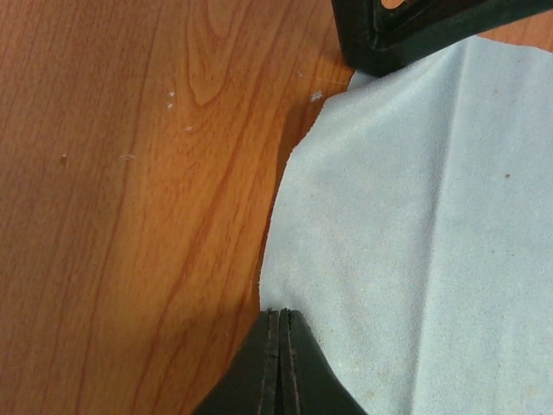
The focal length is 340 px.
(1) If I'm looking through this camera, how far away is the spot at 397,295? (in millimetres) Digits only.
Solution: 101
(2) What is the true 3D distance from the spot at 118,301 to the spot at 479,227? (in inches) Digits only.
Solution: 4.4
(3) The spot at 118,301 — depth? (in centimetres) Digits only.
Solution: 9.8
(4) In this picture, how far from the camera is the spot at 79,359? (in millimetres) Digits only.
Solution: 94
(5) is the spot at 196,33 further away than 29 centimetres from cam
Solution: No
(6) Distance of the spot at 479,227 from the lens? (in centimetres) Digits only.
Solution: 10.7
